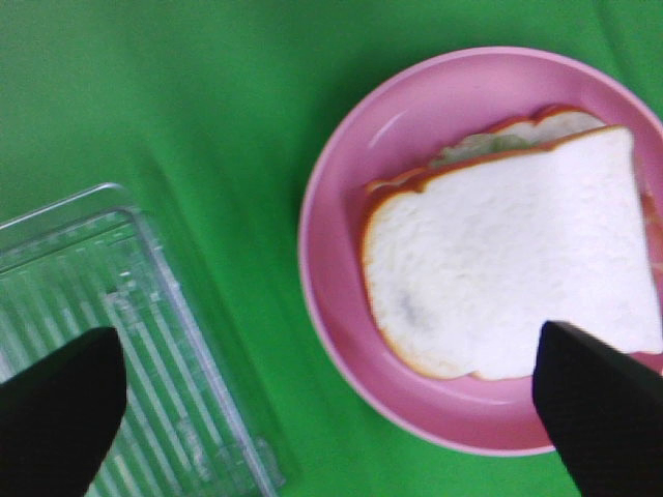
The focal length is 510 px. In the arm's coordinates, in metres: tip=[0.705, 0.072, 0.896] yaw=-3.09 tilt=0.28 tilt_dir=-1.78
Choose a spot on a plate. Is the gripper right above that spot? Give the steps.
Plate: at (459, 92)
Spot straight below the gripper: (304, 265)
Gap right in the image: about 0.080 m
Gap up in the image: about 0.089 m
Image right, in the arm's axes = (cos(yaw), sin(yaw)) = (cos(-3.09), sin(-3.09)) = (-0.999, -0.052)
Image up, in the arm's axes = (-sin(yaw), cos(yaw)) = (0.052, -0.999)
Move = gap right * image right + gap up * image up = 0.080 * (-0.999, -0.052) + 0.089 * (0.052, -0.999) = (-0.075, -0.093) m
New position = tip + move = (0.705, 0.072) + (-0.075, -0.093) = (0.630, -0.021) m
Distance to move = sqrt((-0.075)^2 + (-0.093)^2) = 0.119 m
Lined up (within 0.02 m)? 0.119 >= 0.02, so no
